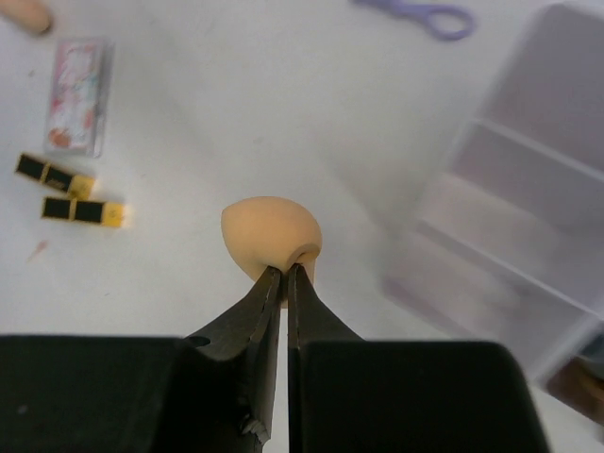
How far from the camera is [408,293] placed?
0.282 meters

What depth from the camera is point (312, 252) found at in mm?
146

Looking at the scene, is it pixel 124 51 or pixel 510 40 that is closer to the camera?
pixel 510 40

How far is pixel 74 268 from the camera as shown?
1.199 ft

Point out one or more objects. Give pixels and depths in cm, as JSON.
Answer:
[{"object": "lipsticks", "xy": [71, 194], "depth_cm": 34.8}, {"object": "box", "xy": [510, 217], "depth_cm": 26.5}]

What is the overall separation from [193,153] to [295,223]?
0.734 ft

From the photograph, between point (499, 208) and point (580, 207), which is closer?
point (580, 207)

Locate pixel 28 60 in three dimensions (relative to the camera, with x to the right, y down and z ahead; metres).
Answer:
(-0.295, -0.185, 0.395)

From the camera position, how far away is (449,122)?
0.282 m

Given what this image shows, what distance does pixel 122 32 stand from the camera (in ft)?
1.199

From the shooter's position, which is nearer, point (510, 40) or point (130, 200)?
point (510, 40)

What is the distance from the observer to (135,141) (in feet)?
1.162

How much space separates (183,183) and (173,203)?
0.021 meters

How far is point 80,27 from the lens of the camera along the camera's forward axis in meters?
0.379

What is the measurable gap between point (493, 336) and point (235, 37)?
0.327m

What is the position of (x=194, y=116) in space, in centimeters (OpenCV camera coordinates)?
(-9.9, -10.6, 33.9)

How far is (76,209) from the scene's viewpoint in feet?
1.117

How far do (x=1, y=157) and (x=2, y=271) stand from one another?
124 millimetres
